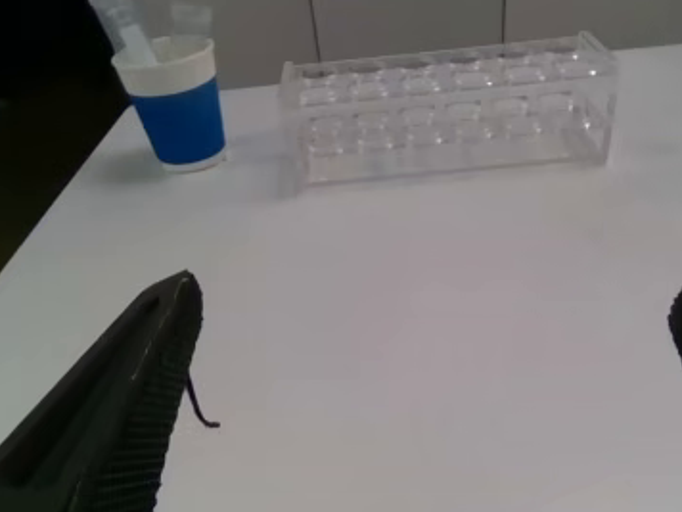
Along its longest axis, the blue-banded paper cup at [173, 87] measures 10.1 cm.
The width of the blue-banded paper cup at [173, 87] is 6.1 cm.
